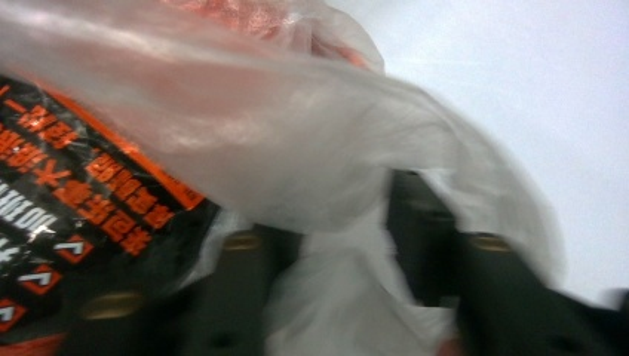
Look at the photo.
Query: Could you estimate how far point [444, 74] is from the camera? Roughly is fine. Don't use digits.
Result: twenty centimetres
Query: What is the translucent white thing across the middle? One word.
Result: Bag
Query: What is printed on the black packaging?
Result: It has lines of orange and white Asian-script characters printed on it.
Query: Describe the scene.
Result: A translucent white plastic bag stretches across the view over a plain, pale surface, with a dark printed package at the left and something reddish in plastic at the top. Blurry black gripper fingers with brass-coloured parts reach in from the bottom.
